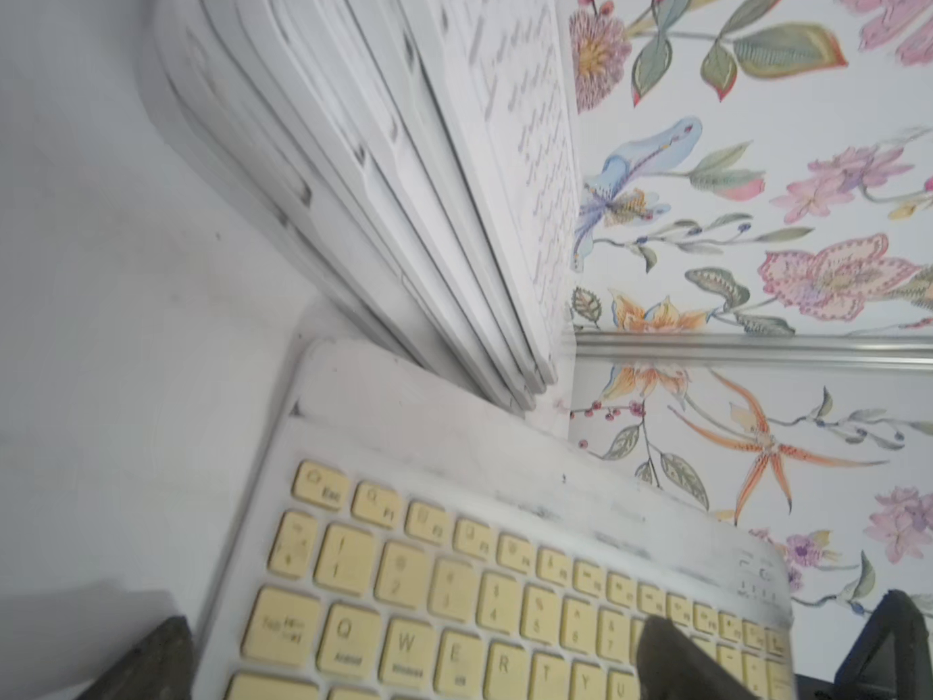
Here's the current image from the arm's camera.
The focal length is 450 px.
The remaining forward travel before the fingers are even with the yellow keypad at (322, 487) is 0.032 m.
To point right at the yellow keypad at (322, 487), I need to shift 0.025 m left and 0.013 m up.
